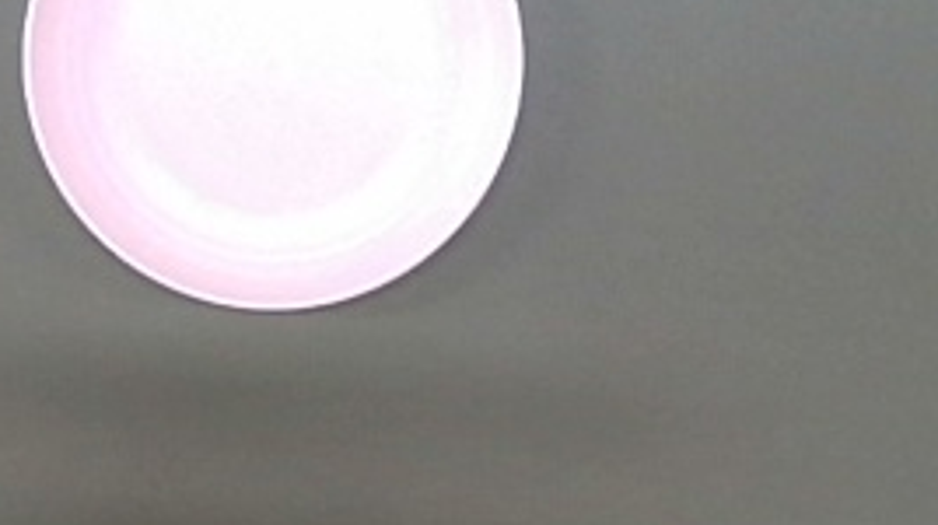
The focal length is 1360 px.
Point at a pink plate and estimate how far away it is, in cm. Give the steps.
Location: (274, 57)
Endpoints: (26, 59), (519, 59)
Size in pixels = 519 - 26 = 493 px
Real size ≈ 19.8 cm
Depth = focal length × real size / size in pixels = 1360 × 19.8 / 493 = 54.6 cm
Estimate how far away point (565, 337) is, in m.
0.575
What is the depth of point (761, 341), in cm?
57.3
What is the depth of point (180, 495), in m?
0.588
